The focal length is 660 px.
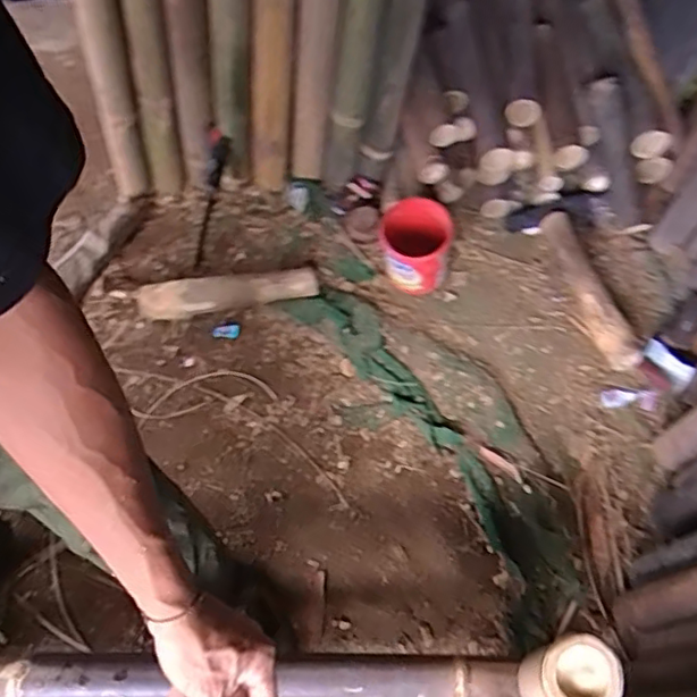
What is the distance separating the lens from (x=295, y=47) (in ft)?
4.25

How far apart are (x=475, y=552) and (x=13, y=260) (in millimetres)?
985

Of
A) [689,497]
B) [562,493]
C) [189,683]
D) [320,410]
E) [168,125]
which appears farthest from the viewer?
[168,125]

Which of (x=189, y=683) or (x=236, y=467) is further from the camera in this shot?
(x=236, y=467)

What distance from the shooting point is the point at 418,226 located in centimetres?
140.0

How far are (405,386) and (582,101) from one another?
76.0cm

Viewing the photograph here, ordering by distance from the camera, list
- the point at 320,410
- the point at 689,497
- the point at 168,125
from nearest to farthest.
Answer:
the point at 689,497
the point at 320,410
the point at 168,125

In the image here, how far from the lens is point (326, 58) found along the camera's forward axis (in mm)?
1326

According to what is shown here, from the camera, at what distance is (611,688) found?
2.007 feet

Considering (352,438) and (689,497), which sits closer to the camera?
(689,497)

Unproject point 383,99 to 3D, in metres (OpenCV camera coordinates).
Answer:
(0.073, -0.497, 1.403)

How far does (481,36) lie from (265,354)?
87.0 cm

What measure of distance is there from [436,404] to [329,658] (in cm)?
60.0

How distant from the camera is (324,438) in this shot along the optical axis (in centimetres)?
129.4

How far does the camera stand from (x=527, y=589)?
1086mm

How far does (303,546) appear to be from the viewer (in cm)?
118.4

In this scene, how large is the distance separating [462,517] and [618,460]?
319 mm

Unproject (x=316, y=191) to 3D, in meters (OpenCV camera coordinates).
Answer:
(-0.072, -0.360, 1.604)

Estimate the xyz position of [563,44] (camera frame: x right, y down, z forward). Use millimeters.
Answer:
(476, -661, 1512)

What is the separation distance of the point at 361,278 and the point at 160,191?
0.52m

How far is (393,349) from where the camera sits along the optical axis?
1.37 metres

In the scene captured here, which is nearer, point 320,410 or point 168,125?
point 320,410

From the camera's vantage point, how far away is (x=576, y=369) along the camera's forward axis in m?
1.32
